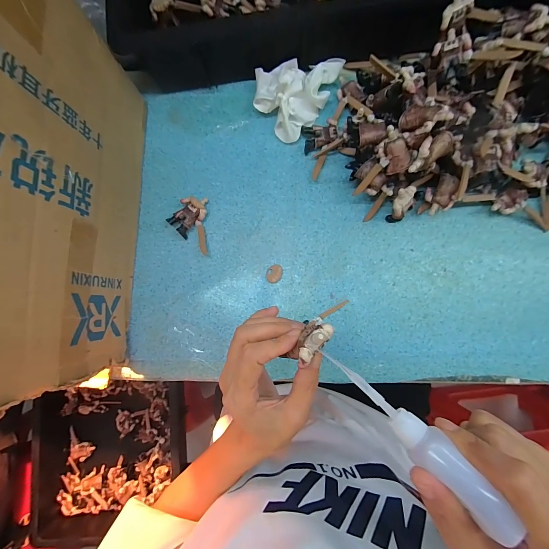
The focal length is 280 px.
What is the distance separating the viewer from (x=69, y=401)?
641mm

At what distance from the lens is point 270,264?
0.371m

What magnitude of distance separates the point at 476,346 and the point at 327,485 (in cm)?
24.6

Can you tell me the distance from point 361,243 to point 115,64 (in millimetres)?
366

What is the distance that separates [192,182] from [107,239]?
138mm

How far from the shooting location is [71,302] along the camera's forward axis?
0.263 m

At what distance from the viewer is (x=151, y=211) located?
0.392 m

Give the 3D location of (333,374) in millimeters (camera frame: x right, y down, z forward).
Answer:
(75, 126, 354)

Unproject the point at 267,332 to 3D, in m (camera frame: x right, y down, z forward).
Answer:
(-0.006, 0.044, 0.208)

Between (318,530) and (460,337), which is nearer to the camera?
(318,530)

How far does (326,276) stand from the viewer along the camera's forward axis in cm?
36.5

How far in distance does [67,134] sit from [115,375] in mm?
285

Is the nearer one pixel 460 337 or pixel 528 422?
pixel 460 337

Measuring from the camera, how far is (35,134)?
0.224 m

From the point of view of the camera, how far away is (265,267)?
371 mm

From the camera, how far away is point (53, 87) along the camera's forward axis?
24.2 cm

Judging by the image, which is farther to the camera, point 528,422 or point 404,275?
point 528,422

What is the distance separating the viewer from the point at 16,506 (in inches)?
23.53

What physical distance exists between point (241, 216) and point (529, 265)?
0.374 m

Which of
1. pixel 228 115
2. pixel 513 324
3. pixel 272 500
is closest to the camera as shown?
pixel 272 500

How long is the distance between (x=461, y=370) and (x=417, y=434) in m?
0.250

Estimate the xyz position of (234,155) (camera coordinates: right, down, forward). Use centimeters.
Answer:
(-5.6, -16.7, 39.1)

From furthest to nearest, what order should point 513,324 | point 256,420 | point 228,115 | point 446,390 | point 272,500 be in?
point 446,390, point 228,115, point 513,324, point 272,500, point 256,420
